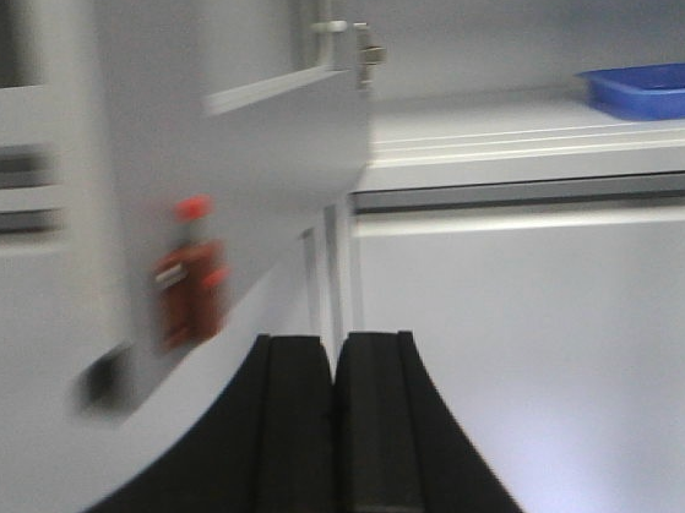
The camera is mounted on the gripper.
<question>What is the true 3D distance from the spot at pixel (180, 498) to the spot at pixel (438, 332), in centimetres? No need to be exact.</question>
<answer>56 centimetres.</answer>
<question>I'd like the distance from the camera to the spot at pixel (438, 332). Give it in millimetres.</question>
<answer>616 millimetres.</answer>
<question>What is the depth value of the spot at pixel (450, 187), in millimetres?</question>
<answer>597 millimetres.</answer>
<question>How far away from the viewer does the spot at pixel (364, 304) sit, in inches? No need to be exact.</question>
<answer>24 inches.</answer>
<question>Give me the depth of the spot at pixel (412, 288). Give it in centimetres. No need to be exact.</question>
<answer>60 centimetres.</answer>
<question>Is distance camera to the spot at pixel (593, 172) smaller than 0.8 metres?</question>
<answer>Yes.</answer>
